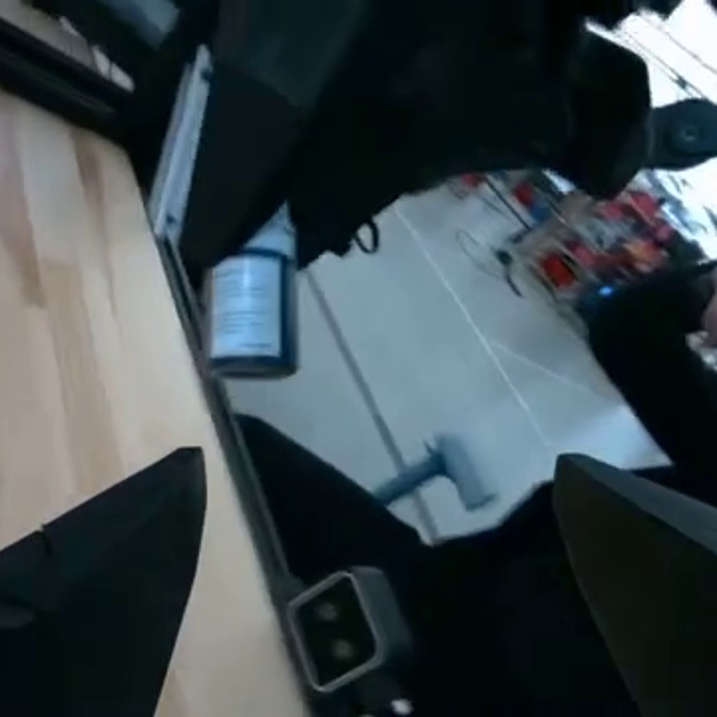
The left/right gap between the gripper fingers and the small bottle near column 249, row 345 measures 0.9 inches to the left.
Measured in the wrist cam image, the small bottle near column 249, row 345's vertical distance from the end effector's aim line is 0.7 inches up.
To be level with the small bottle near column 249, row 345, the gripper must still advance 0.7 inches.
